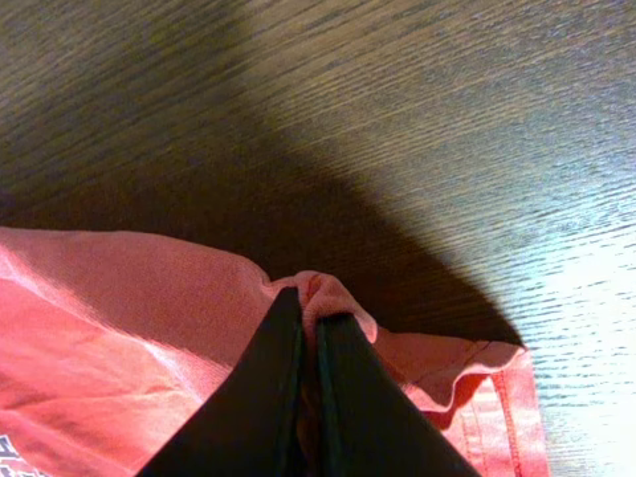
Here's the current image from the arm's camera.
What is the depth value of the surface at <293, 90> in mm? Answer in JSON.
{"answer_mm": 154}
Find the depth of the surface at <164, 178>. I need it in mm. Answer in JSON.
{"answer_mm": 180}
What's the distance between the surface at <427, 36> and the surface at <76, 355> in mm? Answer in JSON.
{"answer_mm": 237}
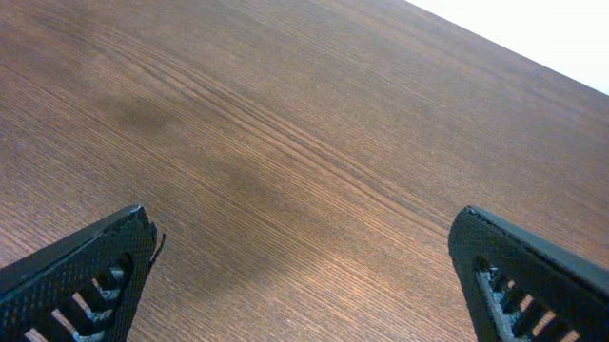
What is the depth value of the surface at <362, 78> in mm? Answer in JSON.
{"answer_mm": 448}
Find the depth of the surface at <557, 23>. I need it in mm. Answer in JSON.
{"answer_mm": 478}
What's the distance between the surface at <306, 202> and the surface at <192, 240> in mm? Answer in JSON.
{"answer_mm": 103}
